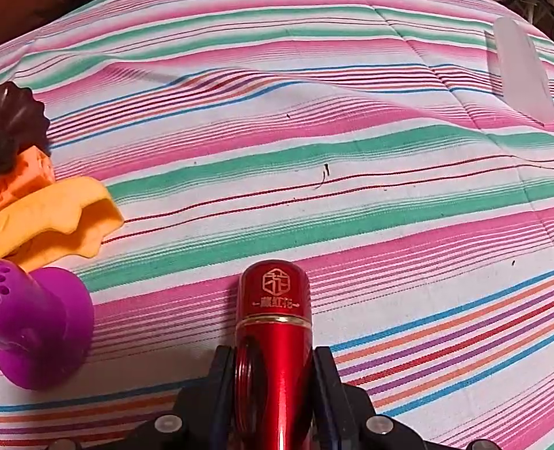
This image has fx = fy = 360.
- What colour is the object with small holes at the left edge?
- Purple
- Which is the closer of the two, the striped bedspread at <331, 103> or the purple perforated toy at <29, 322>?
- the purple perforated toy
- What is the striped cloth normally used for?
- Covering a bed or table
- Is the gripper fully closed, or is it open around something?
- Open around an object
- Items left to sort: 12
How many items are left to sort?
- There are 12 items left to sort.
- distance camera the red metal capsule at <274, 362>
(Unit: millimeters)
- ~102 millimetres
